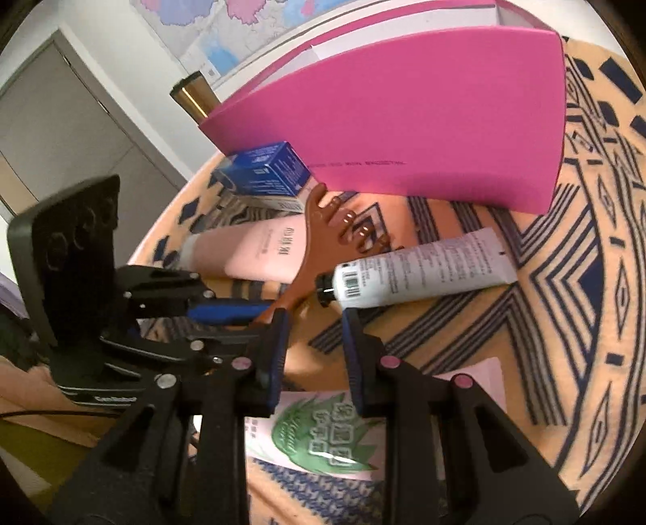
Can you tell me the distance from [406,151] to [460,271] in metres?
0.074

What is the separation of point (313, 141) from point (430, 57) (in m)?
0.102

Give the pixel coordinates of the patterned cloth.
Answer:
(565,282)

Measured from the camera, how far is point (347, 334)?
0.102 m

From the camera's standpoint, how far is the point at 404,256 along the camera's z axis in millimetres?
116

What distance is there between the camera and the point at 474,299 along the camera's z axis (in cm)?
10.2

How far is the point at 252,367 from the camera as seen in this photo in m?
0.077

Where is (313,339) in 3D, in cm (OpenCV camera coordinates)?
(0.0, 4.9, 13.6)

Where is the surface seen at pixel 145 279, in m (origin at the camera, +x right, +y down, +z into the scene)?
(-0.121, 0.018, 0.149)

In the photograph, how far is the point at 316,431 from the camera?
0.078 m

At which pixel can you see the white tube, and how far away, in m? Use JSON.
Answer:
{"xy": [424, 270], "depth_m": 0.108}

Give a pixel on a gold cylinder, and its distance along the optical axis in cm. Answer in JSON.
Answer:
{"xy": [194, 96], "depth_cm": 39.2}

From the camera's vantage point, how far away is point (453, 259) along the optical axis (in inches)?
4.16

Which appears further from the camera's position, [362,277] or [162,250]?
[162,250]

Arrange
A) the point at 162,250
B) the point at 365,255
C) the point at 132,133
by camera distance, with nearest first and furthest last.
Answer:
the point at 365,255 < the point at 162,250 < the point at 132,133

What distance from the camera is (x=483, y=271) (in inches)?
3.91

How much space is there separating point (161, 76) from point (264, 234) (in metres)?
0.937

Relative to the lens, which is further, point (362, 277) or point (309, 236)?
point (309, 236)

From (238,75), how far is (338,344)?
0.656m

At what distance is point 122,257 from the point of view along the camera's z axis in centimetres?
112.0
